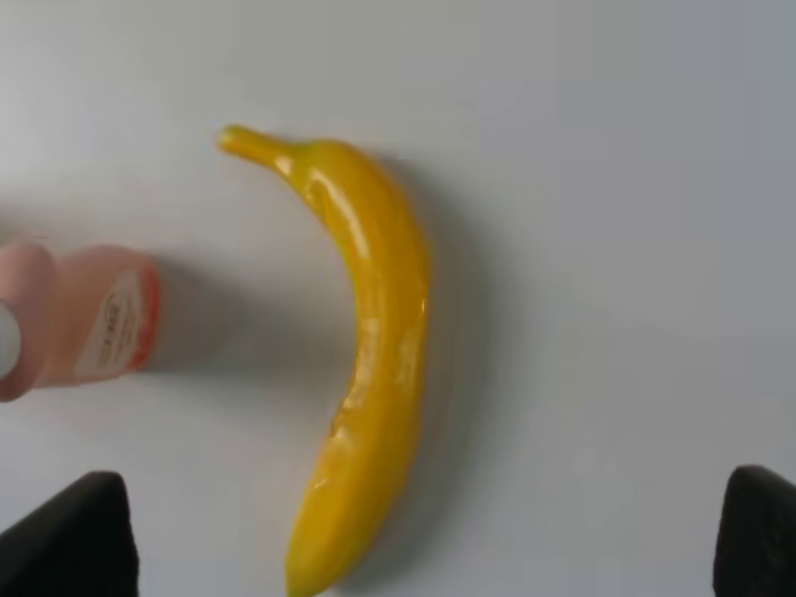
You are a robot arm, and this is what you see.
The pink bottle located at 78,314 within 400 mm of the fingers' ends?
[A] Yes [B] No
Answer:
A
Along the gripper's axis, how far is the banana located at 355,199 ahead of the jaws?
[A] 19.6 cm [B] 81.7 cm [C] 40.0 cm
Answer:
A
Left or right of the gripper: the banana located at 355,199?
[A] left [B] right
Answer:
A
